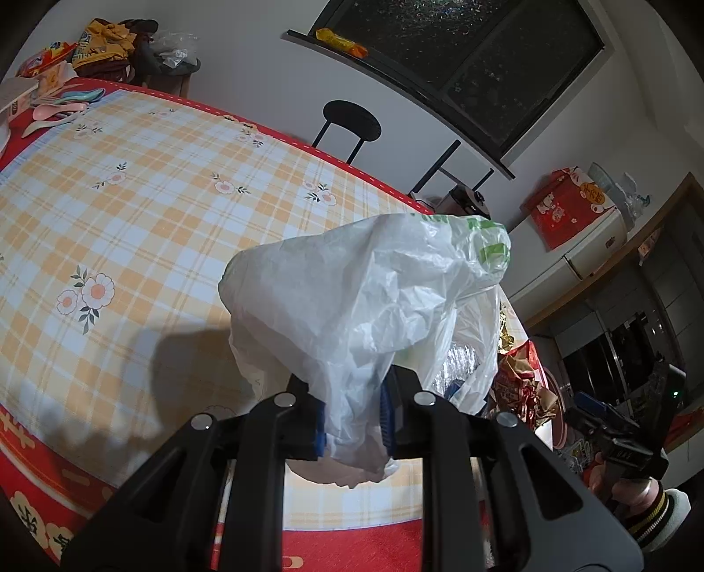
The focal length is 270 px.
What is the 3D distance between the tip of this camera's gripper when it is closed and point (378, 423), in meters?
0.05

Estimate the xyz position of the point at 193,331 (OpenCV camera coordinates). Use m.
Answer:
(-0.146, 0.045, 0.216)

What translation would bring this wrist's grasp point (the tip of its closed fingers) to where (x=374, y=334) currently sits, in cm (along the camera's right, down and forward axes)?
(0.7, -1.7, -4.2)

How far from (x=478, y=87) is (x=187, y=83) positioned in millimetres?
1525

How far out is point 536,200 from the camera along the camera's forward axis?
154.1 cm

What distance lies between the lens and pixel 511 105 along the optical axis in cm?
122.4

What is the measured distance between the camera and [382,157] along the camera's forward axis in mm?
1376

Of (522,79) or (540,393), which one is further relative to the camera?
(522,79)

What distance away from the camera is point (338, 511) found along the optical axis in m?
0.18

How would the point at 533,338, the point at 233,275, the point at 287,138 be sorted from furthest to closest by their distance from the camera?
1. the point at 533,338
2. the point at 287,138
3. the point at 233,275

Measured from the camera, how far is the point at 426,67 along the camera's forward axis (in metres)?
1.04

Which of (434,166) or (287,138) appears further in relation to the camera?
(434,166)

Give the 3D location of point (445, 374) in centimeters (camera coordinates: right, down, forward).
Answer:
(5.3, 5.2, 14.0)

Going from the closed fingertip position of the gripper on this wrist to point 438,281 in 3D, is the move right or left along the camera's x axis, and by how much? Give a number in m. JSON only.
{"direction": "right", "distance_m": 0.034}

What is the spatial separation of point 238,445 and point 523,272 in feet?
6.30

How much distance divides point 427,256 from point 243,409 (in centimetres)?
19.9

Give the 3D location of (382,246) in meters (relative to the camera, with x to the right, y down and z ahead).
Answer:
(0.011, -0.013, 0.097)

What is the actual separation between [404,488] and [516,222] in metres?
2.11

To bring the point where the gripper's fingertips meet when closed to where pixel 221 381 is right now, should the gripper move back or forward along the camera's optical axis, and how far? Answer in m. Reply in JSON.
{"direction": "forward", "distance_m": 0.076}

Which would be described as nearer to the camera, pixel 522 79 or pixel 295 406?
pixel 295 406

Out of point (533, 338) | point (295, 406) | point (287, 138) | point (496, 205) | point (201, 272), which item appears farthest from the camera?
point (533, 338)

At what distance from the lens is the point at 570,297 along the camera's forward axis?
62.33 inches

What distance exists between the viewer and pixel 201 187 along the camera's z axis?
1.034 feet

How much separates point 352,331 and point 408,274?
3.1 cm

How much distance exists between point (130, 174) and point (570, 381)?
3.91 meters

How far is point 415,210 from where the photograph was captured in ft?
2.03

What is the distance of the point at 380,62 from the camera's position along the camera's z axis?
1012 millimetres
